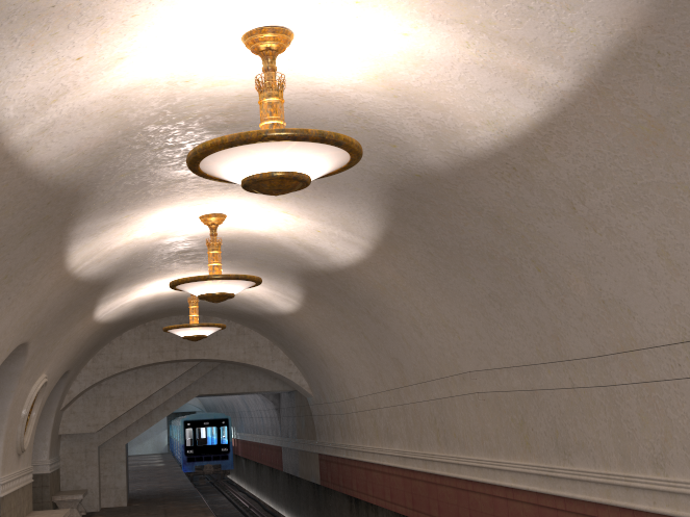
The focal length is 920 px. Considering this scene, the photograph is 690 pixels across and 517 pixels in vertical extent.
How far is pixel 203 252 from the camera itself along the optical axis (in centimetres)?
1215

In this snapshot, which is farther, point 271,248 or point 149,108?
point 271,248

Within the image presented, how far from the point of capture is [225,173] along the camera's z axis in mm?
5157

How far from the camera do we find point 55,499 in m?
17.9

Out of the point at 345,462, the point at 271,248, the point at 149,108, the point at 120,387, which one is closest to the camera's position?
the point at 149,108

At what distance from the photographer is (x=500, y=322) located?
877cm

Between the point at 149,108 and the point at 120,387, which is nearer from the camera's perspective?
the point at 149,108

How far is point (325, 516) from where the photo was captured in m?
20.2

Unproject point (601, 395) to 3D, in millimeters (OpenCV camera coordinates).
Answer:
(2018, 1086, 7485)

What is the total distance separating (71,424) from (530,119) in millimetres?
15744

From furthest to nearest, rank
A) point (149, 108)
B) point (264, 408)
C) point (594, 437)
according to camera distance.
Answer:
1. point (264, 408)
2. point (594, 437)
3. point (149, 108)

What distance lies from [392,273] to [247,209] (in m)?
1.76

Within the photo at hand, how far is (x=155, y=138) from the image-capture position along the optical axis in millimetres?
6843

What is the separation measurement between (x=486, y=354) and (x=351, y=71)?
4.37 meters

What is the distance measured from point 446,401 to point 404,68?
6.22 meters

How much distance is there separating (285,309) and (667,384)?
31.3ft

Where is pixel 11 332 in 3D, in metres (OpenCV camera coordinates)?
(-3.56, 0.79, 9.65)

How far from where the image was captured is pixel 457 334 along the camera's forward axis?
32.6 ft

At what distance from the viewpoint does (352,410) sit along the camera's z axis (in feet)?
53.6

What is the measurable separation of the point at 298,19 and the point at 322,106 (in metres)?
1.43

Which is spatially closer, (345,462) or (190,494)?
(345,462)

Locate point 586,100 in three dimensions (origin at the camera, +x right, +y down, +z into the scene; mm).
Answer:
(1351, -889, 5289)

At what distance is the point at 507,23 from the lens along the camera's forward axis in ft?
16.2
